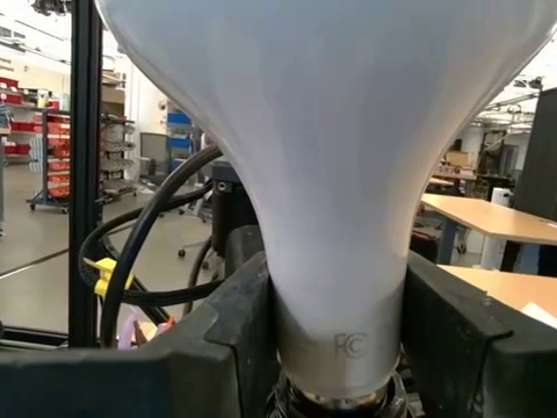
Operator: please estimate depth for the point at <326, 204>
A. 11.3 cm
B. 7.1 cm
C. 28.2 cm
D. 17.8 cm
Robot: B
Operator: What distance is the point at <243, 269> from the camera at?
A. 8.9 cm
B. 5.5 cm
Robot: A
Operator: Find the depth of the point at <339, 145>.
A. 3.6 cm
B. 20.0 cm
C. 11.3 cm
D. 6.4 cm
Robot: D
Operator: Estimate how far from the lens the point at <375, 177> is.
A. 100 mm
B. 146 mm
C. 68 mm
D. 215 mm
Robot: C
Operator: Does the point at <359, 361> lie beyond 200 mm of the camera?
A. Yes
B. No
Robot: B
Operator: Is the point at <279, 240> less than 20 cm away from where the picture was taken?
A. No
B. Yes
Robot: B
